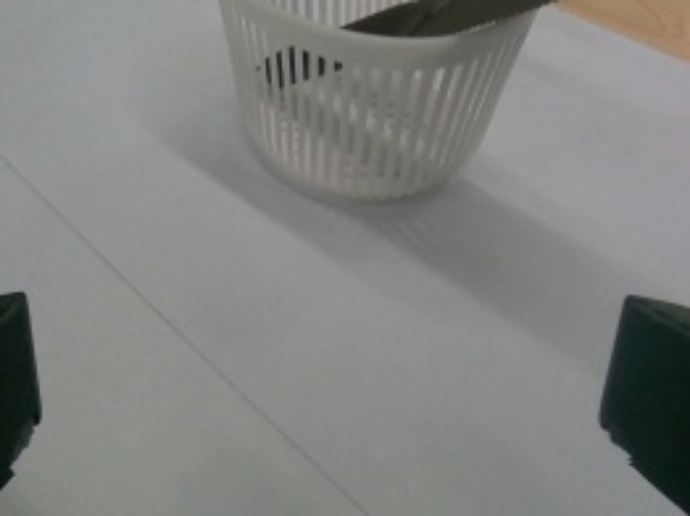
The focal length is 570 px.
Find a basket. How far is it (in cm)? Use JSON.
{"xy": [364, 106], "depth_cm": 22.1}
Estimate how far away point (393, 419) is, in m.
0.222
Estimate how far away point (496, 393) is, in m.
0.224
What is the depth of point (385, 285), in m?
0.253
